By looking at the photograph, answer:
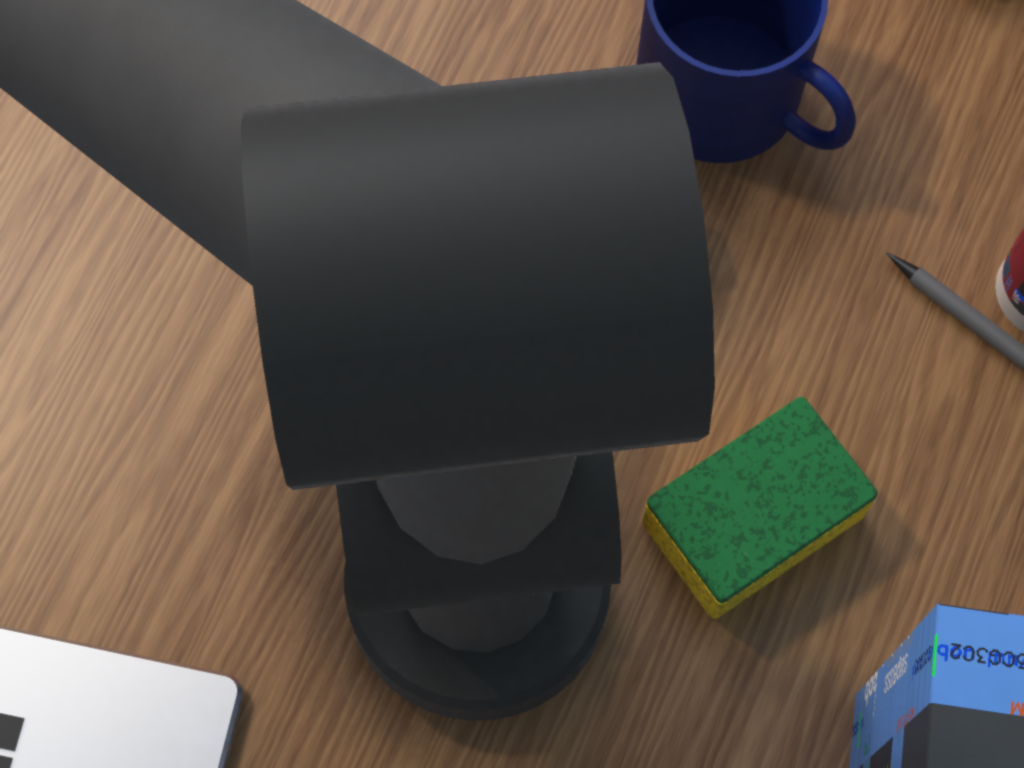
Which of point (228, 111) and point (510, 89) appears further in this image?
point (228, 111)

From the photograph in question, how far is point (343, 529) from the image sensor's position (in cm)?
73.6

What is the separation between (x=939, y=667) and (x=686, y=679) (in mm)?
208

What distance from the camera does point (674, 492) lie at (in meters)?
0.936

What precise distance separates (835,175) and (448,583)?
39.1 cm

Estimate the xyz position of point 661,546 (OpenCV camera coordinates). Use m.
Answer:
(0.073, 0.079, 0.960)

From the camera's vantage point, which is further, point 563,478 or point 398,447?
point 563,478

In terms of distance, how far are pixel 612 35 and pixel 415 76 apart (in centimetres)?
55.9

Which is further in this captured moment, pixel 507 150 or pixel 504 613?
pixel 504 613

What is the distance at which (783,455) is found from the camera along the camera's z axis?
0.942m

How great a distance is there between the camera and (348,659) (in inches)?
37.31

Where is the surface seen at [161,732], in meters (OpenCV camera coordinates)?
(-0.164, 0.163, 0.923)

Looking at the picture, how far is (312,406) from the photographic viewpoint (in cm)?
45.7

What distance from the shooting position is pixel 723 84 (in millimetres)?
958

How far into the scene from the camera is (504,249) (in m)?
0.450

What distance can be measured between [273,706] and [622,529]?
0.190m

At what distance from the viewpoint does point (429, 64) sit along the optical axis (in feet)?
3.468

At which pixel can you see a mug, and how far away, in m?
(748, 98), 0.971 m
